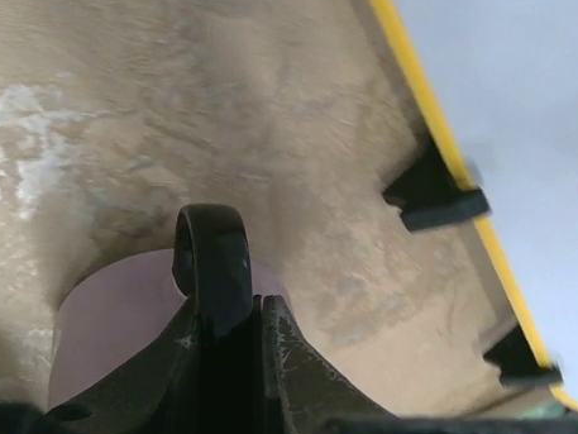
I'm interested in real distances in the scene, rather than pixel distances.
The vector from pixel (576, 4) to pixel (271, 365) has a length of 0.118 m.
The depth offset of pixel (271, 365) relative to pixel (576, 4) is -0.042 m.
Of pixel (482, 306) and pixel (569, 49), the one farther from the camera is pixel (482, 306).
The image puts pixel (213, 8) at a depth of 0.160 m.
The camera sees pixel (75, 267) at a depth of 0.189 m.
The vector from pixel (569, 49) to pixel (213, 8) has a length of 0.101 m.
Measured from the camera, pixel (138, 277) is 0.175 m away.
